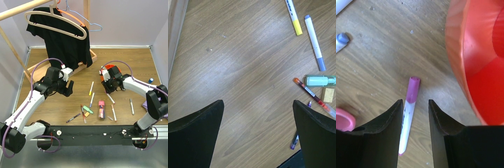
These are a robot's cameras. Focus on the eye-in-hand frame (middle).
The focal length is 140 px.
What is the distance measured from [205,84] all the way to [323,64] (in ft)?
0.831

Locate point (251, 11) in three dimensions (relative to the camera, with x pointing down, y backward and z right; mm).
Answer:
(-145, -277, 0)

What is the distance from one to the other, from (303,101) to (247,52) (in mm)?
165

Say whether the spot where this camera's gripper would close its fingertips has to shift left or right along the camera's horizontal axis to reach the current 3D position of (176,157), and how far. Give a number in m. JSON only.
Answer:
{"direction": "left", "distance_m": 0.046}

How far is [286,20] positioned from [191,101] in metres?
0.257

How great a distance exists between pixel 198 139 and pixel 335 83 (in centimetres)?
30.2

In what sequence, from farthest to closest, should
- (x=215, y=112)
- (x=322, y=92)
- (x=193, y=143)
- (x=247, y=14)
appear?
(x=322, y=92) > (x=247, y=14) > (x=215, y=112) > (x=193, y=143)

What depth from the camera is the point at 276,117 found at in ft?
0.999

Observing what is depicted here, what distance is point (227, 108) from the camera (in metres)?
0.297

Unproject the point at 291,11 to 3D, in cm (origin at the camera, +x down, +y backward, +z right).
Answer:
(-14.7, -27.2, 8.1)

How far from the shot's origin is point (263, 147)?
31.1 cm

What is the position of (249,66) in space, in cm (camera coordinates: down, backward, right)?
(-3.8, -28.9, -0.5)

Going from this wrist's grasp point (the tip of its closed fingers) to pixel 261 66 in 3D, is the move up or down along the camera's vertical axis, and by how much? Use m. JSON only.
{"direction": "up", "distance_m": 0.057}

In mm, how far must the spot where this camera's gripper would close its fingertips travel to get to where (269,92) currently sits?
151

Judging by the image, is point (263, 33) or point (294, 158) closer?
point (263, 33)

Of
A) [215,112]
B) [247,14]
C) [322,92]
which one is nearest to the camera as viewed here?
[215,112]

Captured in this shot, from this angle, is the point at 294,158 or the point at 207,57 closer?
the point at 207,57

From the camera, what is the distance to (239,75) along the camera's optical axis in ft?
0.951

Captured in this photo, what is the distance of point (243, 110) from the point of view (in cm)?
29.9

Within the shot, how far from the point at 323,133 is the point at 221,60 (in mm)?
246

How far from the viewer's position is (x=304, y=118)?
10.7 cm

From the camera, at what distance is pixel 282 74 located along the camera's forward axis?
0.294 m

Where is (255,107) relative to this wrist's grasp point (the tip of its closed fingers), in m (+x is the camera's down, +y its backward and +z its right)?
(0.031, -0.151, 0.002)

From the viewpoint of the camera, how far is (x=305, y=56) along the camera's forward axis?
0.292 meters

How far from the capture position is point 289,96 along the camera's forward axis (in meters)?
0.301

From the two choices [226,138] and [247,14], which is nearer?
[247,14]

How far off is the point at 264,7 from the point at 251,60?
111 mm
